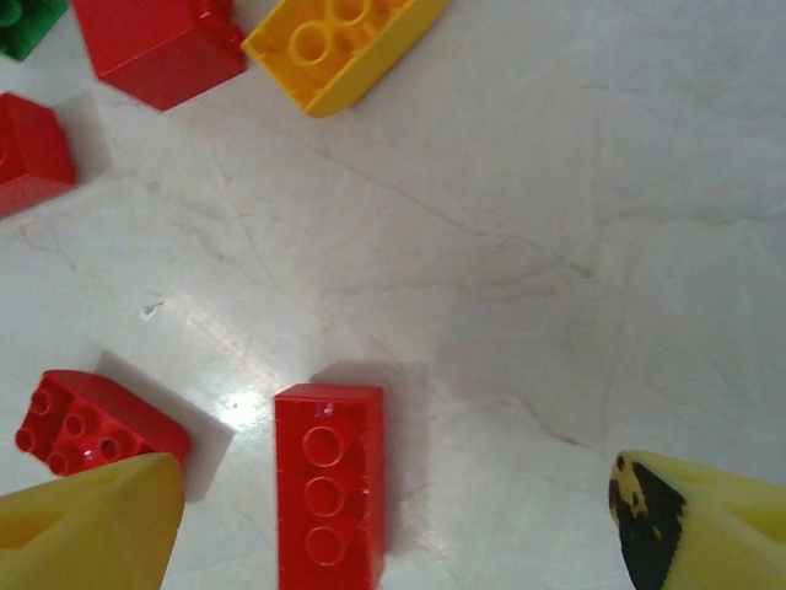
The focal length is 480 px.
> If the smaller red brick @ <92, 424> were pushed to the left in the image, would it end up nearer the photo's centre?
No.
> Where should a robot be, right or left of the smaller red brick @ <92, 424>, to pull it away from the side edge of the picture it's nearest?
Right.
